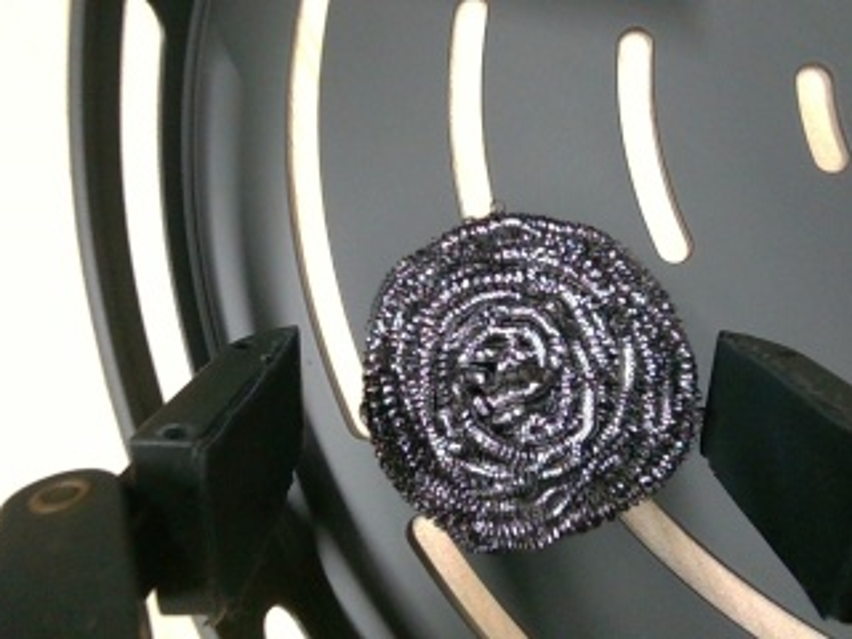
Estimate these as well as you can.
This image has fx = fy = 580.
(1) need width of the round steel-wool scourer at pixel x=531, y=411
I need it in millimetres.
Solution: It's about 53mm across.
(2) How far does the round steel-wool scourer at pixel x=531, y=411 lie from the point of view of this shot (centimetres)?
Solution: It's roughly 9.2cm from the lens.
